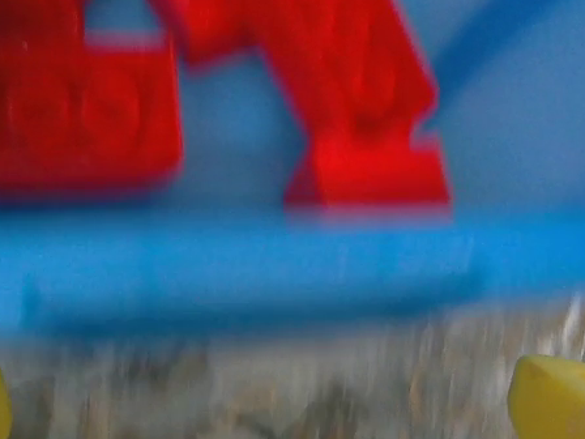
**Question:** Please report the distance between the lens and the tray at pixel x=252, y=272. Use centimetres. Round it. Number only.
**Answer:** 8

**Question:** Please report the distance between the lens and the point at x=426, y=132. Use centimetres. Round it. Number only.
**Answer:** 16

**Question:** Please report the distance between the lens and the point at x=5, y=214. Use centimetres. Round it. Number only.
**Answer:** 12

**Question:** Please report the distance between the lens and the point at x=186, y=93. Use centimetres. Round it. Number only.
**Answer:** 15

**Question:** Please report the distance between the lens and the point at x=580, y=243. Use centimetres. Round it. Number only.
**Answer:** 10

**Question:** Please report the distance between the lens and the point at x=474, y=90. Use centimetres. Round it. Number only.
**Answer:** 14

